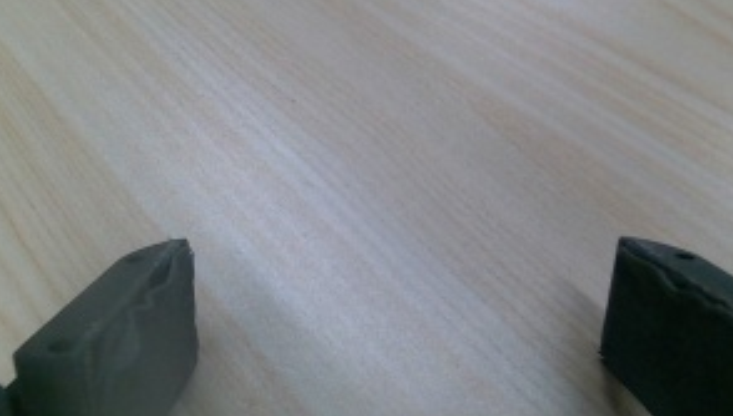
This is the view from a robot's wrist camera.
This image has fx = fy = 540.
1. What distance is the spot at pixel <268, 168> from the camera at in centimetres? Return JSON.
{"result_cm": 12.5}
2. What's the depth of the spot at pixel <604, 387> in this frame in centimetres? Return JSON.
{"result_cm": 10.0}
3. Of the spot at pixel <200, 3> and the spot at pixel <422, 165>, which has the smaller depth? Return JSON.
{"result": "spot at pixel <422, 165>"}
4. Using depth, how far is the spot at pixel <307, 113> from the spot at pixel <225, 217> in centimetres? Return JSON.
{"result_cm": 3.4}
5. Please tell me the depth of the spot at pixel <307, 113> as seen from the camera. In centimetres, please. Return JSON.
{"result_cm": 13.4}
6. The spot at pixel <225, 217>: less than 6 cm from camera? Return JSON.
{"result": false}
